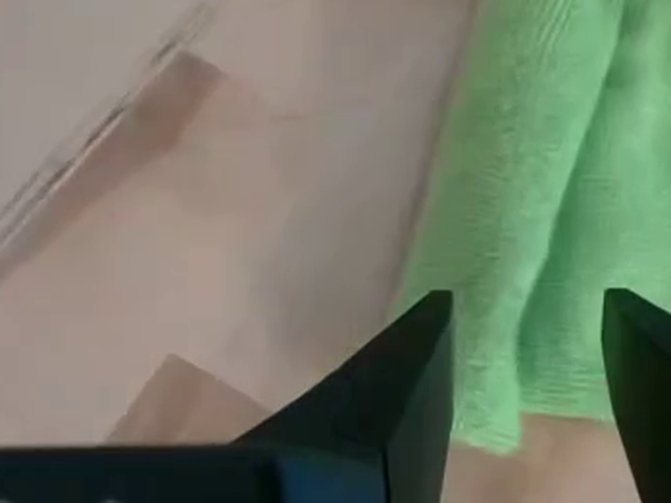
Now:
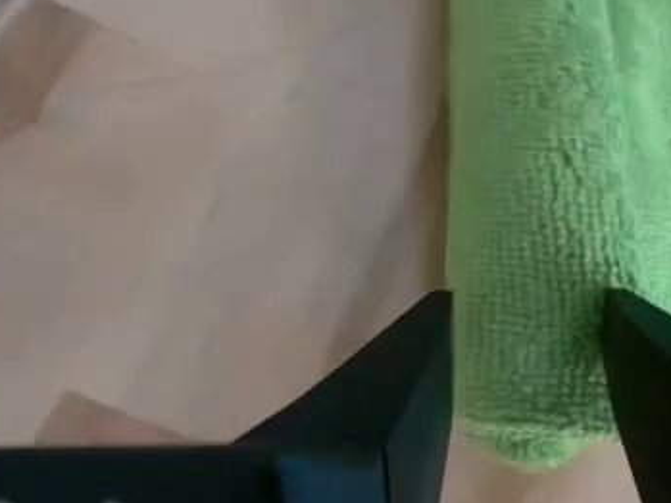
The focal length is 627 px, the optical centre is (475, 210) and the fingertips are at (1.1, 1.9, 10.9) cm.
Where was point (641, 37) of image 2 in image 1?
[654, 97]
